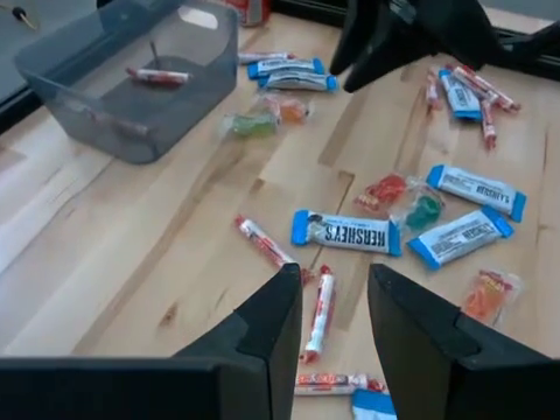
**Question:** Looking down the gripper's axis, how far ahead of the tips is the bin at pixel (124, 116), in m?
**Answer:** 0.240 m

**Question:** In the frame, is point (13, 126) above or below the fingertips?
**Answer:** above

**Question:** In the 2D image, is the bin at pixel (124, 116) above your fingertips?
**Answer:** yes

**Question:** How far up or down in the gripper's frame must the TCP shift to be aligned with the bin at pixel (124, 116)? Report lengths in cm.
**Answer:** 2.3 cm up

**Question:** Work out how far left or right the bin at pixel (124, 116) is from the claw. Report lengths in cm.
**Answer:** 16.6 cm to the left

